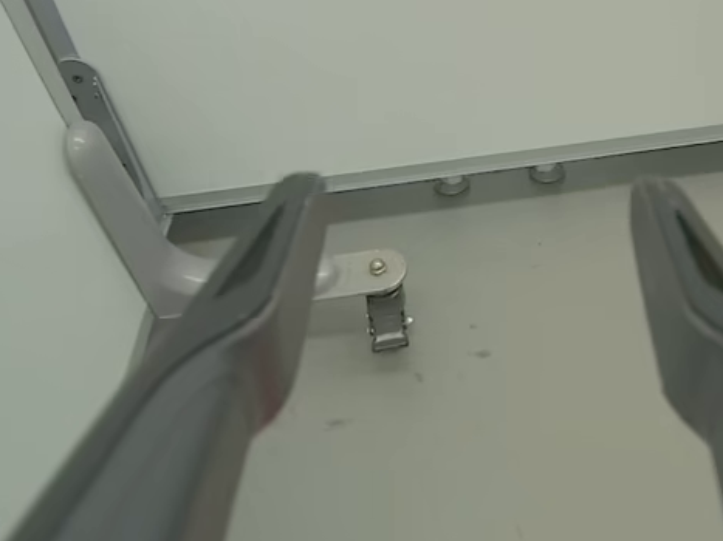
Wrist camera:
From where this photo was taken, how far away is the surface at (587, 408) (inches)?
24 in
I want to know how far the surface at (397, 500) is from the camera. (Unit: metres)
0.59 m
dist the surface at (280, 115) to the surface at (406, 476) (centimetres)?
32 cm
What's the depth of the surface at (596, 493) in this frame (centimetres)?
56 cm
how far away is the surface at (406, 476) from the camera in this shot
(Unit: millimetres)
605 mm
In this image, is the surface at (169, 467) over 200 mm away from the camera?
nope
